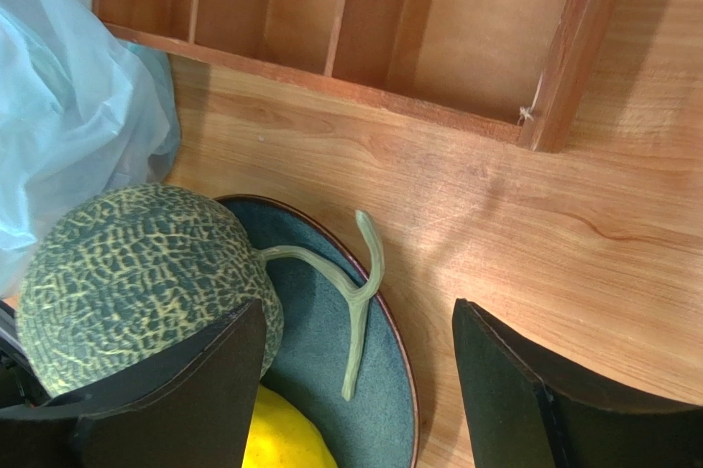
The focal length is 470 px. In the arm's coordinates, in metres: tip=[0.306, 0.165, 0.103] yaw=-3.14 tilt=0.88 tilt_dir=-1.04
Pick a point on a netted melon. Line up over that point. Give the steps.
Netted melon: at (145, 266)
Going straight down, the gripper lands at: (454, 268)
Gap right in the picture ≈ -0.088 m
Gap up in the picture ≈ 0.009 m
Picture right, in the arm's axes = (cos(yaw), sin(yaw)) = (cos(-3.14), sin(-3.14)) = (-1.000, -0.002)
Picture up, in the arm's axes = (-sin(yaw), cos(yaw)) = (0.002, -1.000)
Move = gap right × picture right + gap up × picture up = -0.088 × (-1.000, -0.002) + 0.009 × (0.002, -1.000) = (0.088, -0.009) m
Goal = tip + move = (0.306, 0.165) + (0.088, -0.009) = (0.394, 0.156) m
Distance to move = √(0.088² + (-0.009)²) = 0.088 m
Lined up before the move (within 0.02 m)? 0.088 ≥ 0.02, so no
